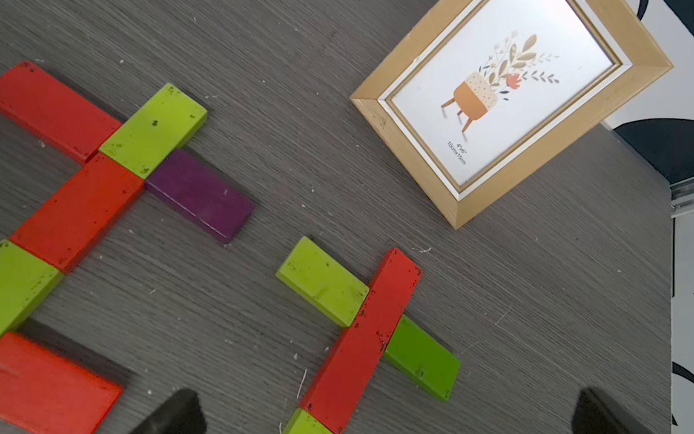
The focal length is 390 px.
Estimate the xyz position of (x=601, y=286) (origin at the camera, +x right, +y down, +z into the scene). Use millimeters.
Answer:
(278, 71, 395)

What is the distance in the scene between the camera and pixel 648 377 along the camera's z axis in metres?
0.383

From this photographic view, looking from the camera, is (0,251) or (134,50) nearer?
(0,251)

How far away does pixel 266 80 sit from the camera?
12.36 inches

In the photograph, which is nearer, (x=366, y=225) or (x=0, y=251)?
(x=0, y=251)

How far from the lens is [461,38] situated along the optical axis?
0.278m

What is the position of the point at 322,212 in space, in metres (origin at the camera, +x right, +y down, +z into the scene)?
(-0.017, -0.004, 0.300)

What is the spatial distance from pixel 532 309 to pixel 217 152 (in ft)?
0.978

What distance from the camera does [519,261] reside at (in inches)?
14.18

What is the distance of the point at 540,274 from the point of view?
1.201 feet

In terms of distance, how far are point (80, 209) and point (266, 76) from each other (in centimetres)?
15.3

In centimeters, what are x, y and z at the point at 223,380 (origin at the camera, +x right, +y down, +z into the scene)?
(-7.1, 8.9, 24.8)

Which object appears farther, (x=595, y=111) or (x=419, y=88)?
(x=419, y=88)

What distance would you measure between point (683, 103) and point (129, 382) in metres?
0.633

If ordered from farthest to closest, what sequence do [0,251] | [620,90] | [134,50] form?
[134,50]
[620,90]
[0,251]

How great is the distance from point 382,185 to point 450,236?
0.249 feet

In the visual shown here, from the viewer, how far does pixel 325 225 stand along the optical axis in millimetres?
298

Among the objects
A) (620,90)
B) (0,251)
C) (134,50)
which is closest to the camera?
(0,251)

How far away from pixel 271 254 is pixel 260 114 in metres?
0.102

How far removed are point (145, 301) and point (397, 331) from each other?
16.0 cm

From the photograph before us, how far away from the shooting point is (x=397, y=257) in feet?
0.972

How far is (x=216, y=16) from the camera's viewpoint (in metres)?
0.315

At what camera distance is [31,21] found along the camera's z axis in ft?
0.885
